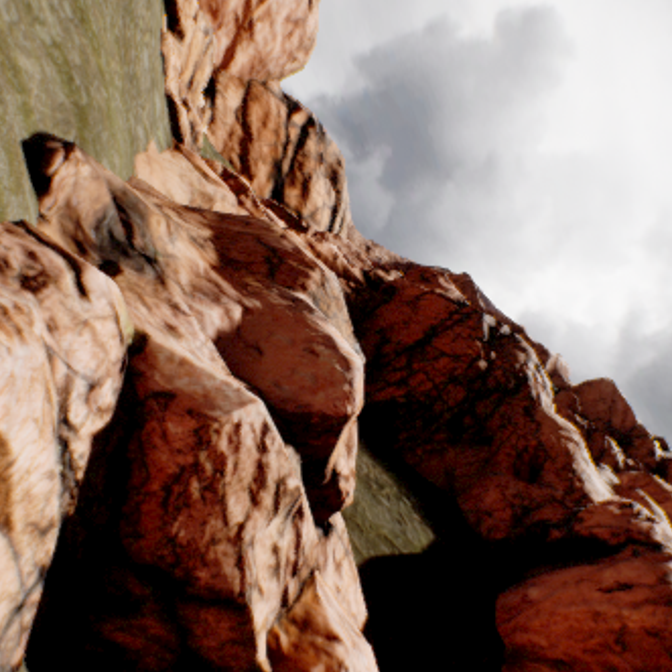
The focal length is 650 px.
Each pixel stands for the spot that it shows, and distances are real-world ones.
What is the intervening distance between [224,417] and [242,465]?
104cm

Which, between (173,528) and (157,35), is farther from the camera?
(157,35)

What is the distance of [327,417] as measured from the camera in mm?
15182

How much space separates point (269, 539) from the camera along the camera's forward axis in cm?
1331

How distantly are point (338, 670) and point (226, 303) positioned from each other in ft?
28.6

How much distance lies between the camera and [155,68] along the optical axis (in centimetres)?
2742

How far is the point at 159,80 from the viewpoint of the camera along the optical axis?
1132 inches

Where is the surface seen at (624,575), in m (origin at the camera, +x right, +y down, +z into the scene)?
(10.95, 9.07, 25.02)

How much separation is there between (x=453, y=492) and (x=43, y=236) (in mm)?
27846

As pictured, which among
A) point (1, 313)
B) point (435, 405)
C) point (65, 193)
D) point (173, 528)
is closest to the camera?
point (1, 313)

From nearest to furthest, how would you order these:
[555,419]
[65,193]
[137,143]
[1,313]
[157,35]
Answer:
[1,313] → [65,193] → [137,143] → [157,35] → [555,419]

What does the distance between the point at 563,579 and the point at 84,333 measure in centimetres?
2288

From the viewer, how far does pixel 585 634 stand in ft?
73.4

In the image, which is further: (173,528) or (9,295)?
(173,528)

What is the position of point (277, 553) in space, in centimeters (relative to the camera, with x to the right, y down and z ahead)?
(-123, 452, 1369)

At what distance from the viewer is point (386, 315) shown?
41.2 m

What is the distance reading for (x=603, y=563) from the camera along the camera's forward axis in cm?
2688

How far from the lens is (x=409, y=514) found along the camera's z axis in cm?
2845

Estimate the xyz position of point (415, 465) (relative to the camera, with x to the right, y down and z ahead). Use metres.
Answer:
(4.17, 6.80, 34.45)

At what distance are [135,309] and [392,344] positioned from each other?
27.1 meters

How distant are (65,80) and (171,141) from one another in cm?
1793

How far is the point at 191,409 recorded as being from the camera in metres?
12.0

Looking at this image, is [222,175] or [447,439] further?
[222,175]
